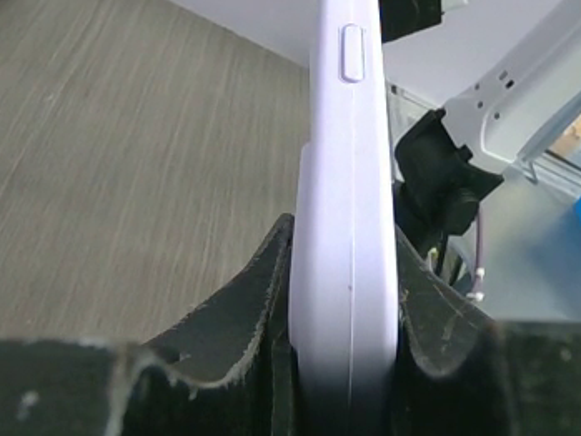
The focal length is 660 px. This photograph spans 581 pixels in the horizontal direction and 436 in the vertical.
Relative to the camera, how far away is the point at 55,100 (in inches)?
22.11

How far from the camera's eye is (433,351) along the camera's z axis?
7.5 centimetres

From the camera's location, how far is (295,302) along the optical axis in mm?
89

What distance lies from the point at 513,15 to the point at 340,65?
2.527 feet

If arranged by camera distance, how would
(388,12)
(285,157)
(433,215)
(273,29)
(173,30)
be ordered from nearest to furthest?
(388,12) → (433,215) → (285,157) → (173,30) → (273,29)

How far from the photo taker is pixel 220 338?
82mm

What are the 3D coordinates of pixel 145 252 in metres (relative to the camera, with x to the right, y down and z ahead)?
(-0.107, 0.024, 0.507)

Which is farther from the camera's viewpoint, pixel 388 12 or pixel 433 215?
pixel 433 215

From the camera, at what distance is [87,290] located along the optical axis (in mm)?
464

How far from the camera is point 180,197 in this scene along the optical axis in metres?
0.56

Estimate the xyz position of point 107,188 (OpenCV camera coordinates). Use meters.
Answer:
(-0.142, -0.024, 0.528)

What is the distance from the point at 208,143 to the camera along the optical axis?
621 millimetres

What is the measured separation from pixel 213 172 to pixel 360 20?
0.49 meters

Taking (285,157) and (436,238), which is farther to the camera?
(285,157)

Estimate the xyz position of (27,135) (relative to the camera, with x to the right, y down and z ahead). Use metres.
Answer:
(-0.203, -0.065, 0.524)

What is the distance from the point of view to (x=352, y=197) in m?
0.09

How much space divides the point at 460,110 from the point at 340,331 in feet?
1.56

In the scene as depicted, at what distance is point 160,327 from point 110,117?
206 millimetres

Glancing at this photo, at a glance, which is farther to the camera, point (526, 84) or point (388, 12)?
point (526, 84)

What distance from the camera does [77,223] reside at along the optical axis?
494 millimetres

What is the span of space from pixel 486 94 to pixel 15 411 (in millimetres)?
515

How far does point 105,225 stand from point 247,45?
0.35 meters

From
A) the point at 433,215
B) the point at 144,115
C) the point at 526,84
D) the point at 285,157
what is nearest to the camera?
the point at 526,84
